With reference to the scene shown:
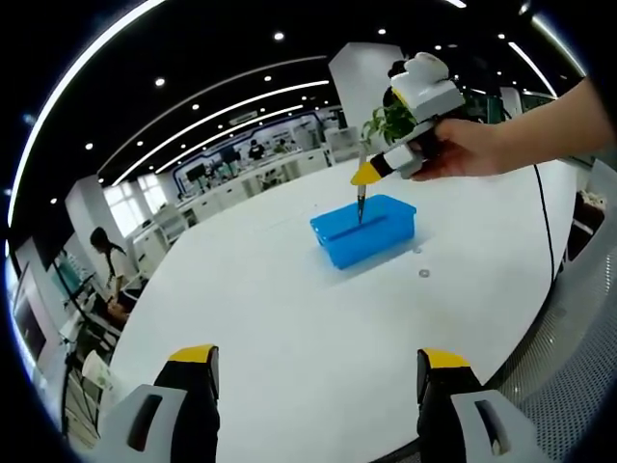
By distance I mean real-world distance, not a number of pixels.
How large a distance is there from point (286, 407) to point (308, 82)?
5471 mm

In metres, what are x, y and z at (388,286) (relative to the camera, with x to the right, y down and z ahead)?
(0.092, 0.048, 0.263)

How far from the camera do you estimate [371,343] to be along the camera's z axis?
7.89 inches

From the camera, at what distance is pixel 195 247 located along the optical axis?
0.658 metres

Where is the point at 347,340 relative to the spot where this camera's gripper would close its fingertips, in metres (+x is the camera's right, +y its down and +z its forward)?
(0.027, 0.042, 0.097)

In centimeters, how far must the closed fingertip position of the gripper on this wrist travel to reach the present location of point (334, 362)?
10.0

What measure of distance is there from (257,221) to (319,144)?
9.882 feet

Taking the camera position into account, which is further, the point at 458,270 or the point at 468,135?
the point at 458,270

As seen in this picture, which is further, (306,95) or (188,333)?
(306,95)

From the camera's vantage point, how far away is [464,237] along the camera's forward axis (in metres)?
0.290

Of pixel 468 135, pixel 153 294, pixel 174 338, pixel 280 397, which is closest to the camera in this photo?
pixel 468 135

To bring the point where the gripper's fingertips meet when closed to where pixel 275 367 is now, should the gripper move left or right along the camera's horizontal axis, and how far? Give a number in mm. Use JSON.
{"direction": "left", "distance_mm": 56}

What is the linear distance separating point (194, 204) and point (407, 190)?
8.927 feet

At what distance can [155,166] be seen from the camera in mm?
4071

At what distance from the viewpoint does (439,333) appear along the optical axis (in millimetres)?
180

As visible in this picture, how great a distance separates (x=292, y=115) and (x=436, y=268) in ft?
18.136

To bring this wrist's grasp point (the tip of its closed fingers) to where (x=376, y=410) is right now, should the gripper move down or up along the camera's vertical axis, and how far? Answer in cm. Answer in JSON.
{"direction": "down", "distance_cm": 8.4}

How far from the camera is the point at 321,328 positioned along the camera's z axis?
0.781ft

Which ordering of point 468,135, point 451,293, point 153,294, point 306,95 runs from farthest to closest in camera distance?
1. point 306,95
2. point 153,294
3. point 451,293
4. point 468,135

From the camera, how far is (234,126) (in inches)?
167.12

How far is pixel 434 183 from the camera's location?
1.708ft

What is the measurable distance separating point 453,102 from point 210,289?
0.503 m

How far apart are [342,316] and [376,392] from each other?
10.7cm

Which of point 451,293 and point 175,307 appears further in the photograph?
point 175,307

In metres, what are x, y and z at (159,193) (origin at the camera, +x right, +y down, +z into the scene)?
(-4.617, -1.675, 4.322)

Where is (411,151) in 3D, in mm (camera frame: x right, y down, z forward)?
(94, -103, 178)

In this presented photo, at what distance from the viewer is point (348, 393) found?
0.161 m
